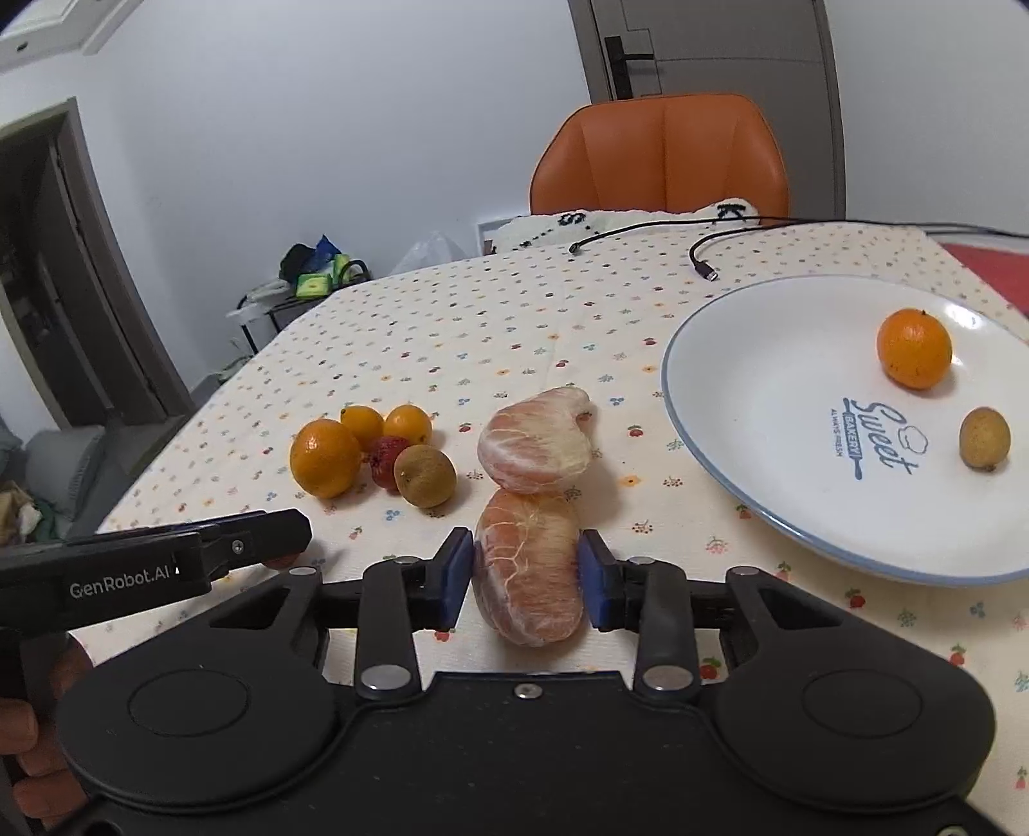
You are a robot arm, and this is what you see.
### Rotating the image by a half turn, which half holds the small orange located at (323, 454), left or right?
Right

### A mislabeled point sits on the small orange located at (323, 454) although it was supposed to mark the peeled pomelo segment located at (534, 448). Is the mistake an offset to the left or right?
Left

